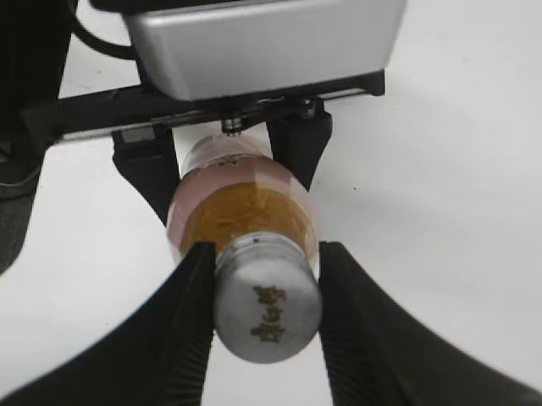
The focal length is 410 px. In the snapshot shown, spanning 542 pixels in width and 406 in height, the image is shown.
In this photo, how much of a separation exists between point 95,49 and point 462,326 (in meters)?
0.364

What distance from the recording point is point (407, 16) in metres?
0.317

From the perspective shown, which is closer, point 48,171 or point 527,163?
point 48,171

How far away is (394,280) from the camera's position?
13.66 inches

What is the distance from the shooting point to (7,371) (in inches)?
12.49

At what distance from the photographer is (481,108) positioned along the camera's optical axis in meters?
0.334

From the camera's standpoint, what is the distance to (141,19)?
0.089 meters

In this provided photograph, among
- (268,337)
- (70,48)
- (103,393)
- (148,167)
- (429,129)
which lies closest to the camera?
(103,393)

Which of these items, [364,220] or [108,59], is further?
[364,220]

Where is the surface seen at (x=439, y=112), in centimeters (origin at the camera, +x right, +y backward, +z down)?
(13.2, -33.1, -5.9)

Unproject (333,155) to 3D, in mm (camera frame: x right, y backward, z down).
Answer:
(47, -326, -25)

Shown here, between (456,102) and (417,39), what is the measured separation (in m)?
0.059

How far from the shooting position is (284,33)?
0.097 meters

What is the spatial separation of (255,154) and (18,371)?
28.5 cm

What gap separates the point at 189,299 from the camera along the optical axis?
8.7 centimetres

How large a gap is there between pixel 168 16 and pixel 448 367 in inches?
3.30

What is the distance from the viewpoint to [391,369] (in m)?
0.063

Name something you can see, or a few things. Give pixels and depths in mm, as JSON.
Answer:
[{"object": "white cap", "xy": [268, 309], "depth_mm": 102}]
